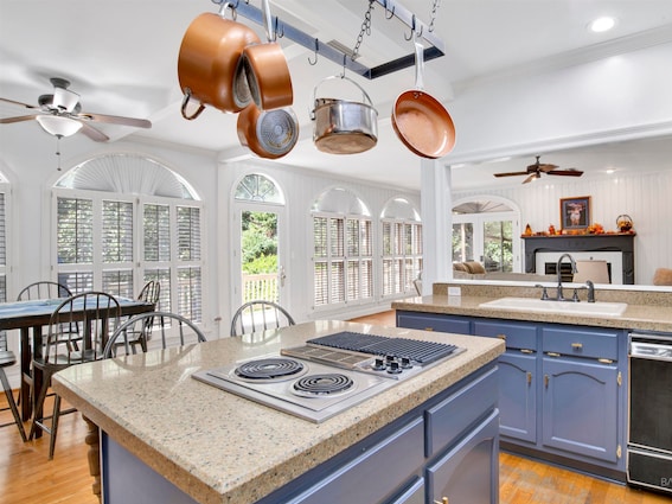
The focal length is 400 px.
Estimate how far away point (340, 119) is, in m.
1.438
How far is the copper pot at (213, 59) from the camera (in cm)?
100.9
